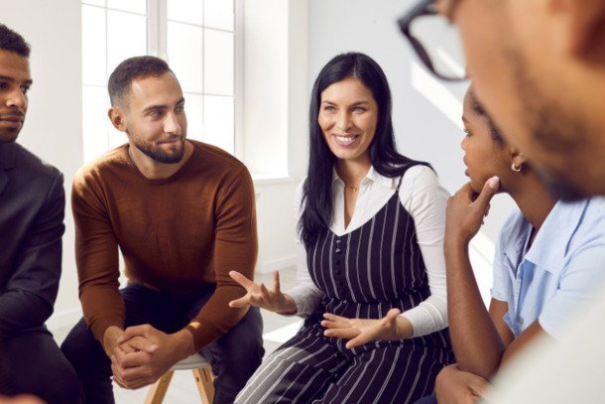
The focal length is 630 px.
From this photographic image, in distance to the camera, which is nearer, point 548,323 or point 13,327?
point 548,323

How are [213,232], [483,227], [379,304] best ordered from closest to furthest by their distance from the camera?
1. [379,304]
2. [213,232]
3. [483,227]

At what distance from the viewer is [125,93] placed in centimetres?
195

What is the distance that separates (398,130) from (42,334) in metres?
3.03

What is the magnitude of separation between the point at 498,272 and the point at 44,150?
2.50 m

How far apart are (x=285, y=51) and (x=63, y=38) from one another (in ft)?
5.84

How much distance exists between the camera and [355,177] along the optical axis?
1.74 m

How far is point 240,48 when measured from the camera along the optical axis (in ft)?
15.6

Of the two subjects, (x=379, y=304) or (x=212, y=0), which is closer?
(x=379, y=304)

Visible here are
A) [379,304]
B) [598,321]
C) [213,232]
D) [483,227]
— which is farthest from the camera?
[483,227]

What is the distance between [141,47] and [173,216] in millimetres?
2526

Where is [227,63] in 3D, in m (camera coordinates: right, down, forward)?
(-0.56, -1.03, 4.68)

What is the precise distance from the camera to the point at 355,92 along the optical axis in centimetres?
171

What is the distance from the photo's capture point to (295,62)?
15.2ft

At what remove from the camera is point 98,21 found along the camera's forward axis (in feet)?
12.3

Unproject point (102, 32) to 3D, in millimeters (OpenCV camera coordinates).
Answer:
(-1196, -1015, 3770)

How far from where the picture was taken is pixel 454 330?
125 cm

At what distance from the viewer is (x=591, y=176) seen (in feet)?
0.97

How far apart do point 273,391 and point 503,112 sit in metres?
1.23

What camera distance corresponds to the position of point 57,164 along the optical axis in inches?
126

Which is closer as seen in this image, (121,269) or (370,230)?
(370,230)

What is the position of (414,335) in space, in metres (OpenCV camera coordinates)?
(0.26, 0.31, 1.45)

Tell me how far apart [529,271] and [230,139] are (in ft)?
12.3
